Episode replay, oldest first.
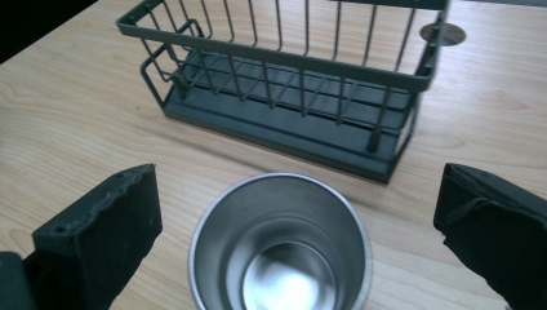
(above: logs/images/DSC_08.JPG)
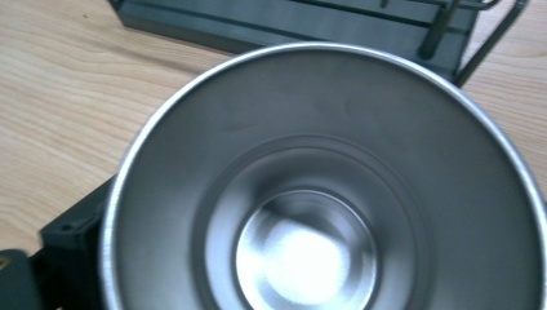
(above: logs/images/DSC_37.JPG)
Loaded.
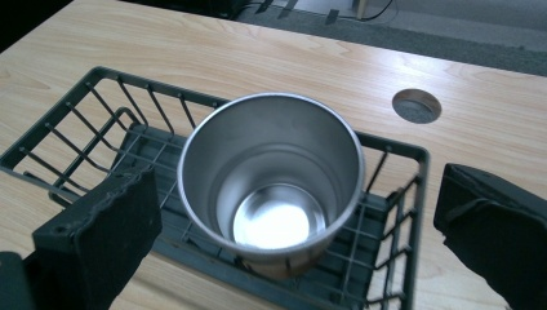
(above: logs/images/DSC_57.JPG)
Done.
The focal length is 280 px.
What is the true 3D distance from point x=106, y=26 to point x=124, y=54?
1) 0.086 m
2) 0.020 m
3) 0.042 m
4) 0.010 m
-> 1
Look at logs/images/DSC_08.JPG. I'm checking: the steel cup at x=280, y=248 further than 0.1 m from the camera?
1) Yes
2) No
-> 1
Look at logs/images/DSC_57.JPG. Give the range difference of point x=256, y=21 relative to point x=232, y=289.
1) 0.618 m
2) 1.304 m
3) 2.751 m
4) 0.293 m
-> 2
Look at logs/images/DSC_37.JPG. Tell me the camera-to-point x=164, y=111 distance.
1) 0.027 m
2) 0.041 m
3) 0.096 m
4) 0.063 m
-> 4
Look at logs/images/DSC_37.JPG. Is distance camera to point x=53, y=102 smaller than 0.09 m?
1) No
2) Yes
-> 1
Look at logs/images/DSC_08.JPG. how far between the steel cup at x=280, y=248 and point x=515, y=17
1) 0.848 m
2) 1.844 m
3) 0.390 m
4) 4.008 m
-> 3
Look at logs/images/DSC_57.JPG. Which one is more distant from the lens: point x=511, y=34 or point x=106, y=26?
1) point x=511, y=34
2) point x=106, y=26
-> 1
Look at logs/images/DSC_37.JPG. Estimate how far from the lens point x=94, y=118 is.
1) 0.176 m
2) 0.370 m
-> 1
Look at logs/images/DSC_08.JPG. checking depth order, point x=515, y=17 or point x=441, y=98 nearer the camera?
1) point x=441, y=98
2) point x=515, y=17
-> 1
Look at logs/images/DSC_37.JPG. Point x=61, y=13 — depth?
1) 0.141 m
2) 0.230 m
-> 2
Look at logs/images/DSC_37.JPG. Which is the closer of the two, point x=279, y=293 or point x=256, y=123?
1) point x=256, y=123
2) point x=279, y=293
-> 1
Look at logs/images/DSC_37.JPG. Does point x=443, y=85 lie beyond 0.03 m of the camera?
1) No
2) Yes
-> 2
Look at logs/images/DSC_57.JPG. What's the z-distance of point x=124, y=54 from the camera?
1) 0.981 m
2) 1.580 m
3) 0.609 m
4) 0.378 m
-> 4
